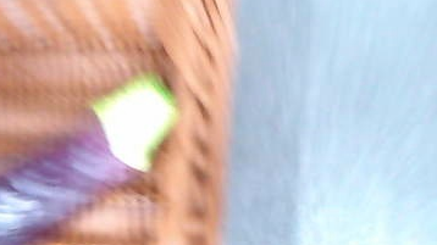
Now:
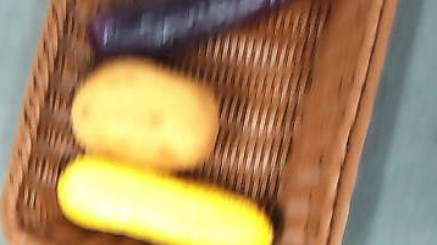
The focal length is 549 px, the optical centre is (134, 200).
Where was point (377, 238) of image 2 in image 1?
out of view
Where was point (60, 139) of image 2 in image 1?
out of view
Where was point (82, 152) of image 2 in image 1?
out of view
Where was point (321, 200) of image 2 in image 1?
out of view
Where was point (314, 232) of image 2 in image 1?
out of view
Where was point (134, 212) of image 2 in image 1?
out of view
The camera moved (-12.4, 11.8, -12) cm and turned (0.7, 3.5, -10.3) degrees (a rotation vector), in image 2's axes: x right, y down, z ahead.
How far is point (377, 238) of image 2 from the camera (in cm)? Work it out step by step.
Match in image 1: out of view, so can't triangulate
Depth ≈ 34.0 cm
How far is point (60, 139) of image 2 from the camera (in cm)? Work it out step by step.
Match in image 1: out of view, so can't triangulate
Depth ≈ 35.4 cm
